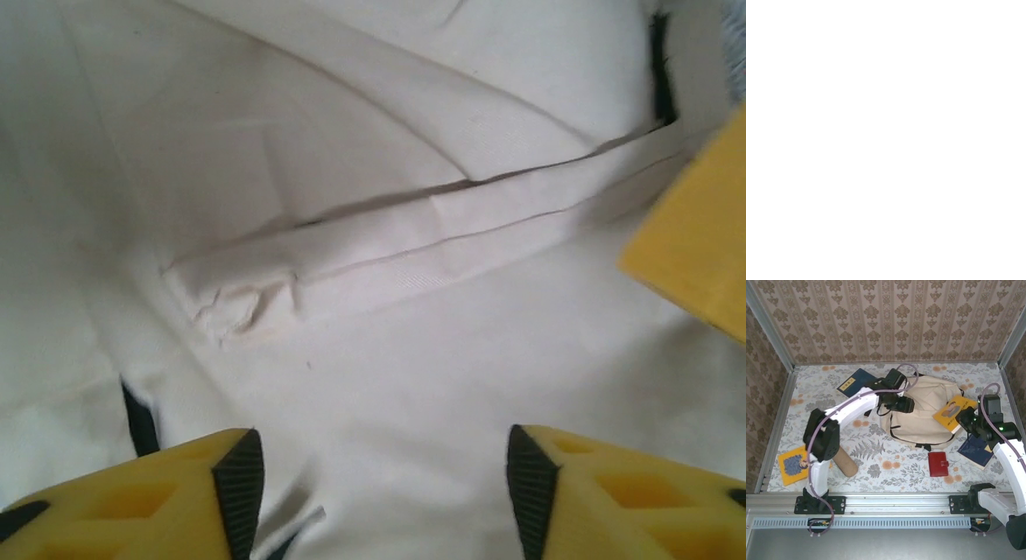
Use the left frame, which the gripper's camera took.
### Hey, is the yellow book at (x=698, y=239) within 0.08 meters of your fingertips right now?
No

